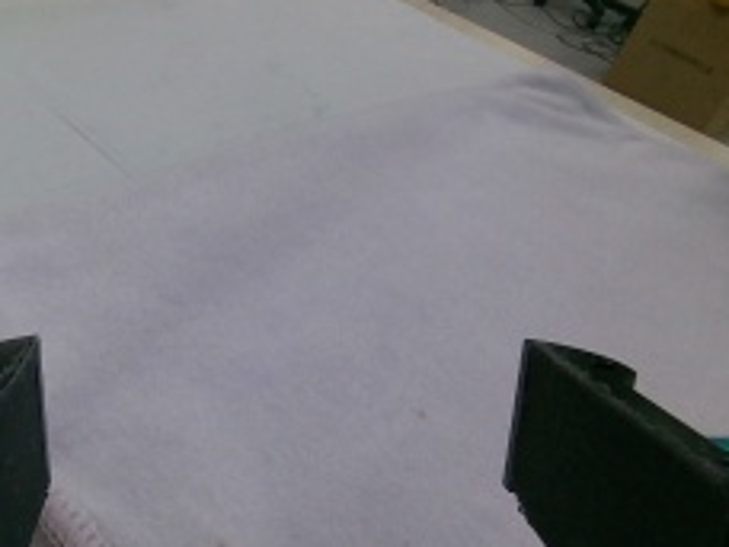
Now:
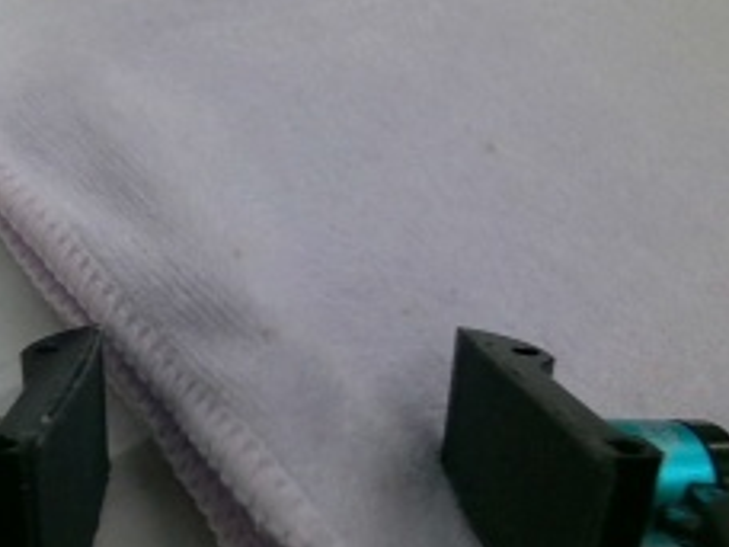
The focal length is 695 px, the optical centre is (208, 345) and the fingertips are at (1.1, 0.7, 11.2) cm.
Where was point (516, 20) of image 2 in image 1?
[437, 296]
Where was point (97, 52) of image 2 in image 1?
[109, 363]
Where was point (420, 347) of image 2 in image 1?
out of view
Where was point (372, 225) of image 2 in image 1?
[336, 489]
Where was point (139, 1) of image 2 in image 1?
[138, 313]
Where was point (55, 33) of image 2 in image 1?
[75, 343]
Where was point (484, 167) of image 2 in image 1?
[418, 432]
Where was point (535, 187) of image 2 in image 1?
[460, 445]
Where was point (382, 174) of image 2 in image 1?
[340, 444]
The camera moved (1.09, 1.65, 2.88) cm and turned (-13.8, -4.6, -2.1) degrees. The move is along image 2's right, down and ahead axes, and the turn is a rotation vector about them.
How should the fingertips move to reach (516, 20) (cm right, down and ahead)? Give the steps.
Same point in image 1: (437, 296)
Lens distortion: small
Corrected for the turn = (437, 296) rotated by (13.8, 4.6, 2.1) degrees = (519, 127)
Disparity in y = 127 - 20 = 107 px
Pixels from centre = 127 - 345 = -218 px
Depth = (focal length * move down - pixels from centre * move ahead) / disparity = (695 * 1.65 - (-218) * 2.88) / 107 = (1146.75 - (-627.84)) / 107 = 1774.59 / 107 = 16.6 cm
Right of the camera = (x - centre x) * depth / focal length = (516 - 208) * 16.6 / 695 = 7.4 cm
Down from the camera = (y - centre y) * depth / focal length = (20 - 345) * 16.6 / 695 = -7.8 cm
Offset = (right, down, depth) - fingertips = (7.4, -7.8, 16.6) - (1.1, 0.7, 11.2) = (6.3, -8.5, 5.4) cm
Between the fingers? no
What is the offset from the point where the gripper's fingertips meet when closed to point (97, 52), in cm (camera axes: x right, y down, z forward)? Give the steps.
Same point in image 1: (109, 363)
Lens distortion: small
Corrected for the turn = (109, 363) rotated by (13.8, 4.6, 2.1) degrees = (167, 191)
Disparity in y = 191 - 52 = 139 px
Pixels from centre = 191 - 345 = -154 px
Depth = (focal length * move down - pixels from centre * move ahead) / disparity = (695 * 1.65 - (-154) * 2.88) / 139 = (1146.75 - (-443.52)) / 139 = 1590.27 / 139 = 11.4 cm
Right of the camera = (x - centre x) * depth / focal length = (97 - 208) * 11.4 / 695 = -1.8 cm
Down from the camera = (y - centre y) * depth / focal length = (52 - 345) * 11.4 / 695 = -4.8 cm
Offset = (right, down, depth) - fingertips = (-1.8, -4.8, 11.4) - (1.1, 0.7, 11.2) = (-2.9, -5.5, 0.2) cm
Between the fingers? no
